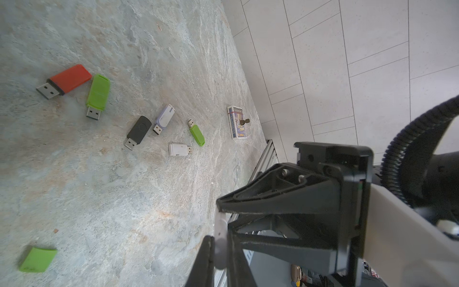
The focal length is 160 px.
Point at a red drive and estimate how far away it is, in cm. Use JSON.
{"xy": [65, 80], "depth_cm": 17.3}
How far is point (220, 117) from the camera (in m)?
0.42
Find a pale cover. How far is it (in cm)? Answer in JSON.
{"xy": [220, 251], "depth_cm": 8.2}
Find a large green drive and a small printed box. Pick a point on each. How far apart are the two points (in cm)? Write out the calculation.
Large green drive: pixel (98, 95), depth ≈ 19.3 cm
Small printed box: pixel (237, 123), depth ≈ 44.6 cm
Gap across the image ≈ 19.0 cm
Depth gap = 44.6 - 19.3 = 25.3 cm
Straight-line distance = √(gap across the image² + depth gap²) = √(19.0² + 25.3²) = 31.6 cm
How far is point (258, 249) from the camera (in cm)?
10.6
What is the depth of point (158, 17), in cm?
29.8
